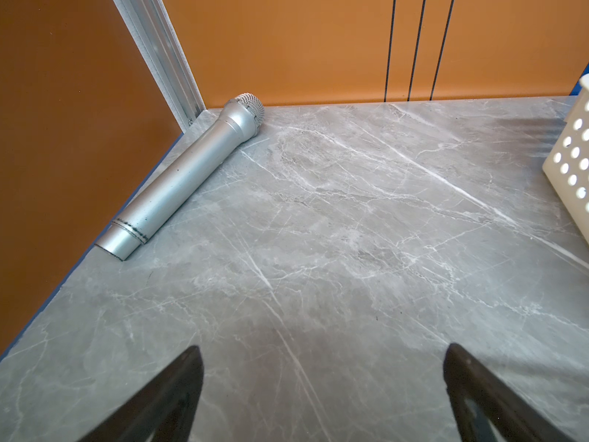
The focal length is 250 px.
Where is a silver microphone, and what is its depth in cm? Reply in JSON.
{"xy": [154, 205], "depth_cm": 23.4}
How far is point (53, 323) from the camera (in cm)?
19.1
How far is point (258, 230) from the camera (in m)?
0.233
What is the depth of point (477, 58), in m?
0.360
